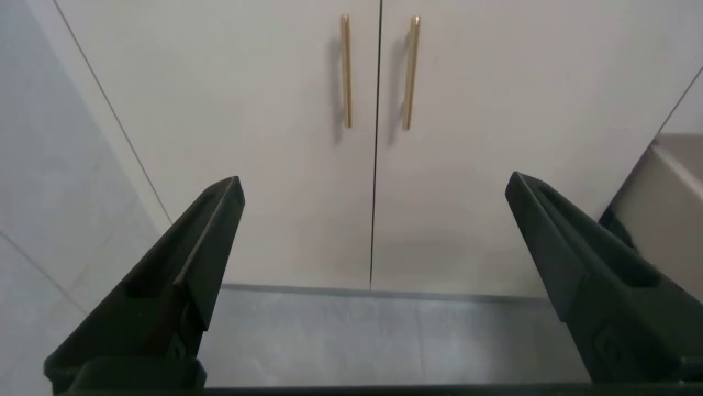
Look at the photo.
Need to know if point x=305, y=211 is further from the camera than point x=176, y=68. yes
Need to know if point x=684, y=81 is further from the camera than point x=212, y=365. no
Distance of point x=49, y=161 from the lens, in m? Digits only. 0.471
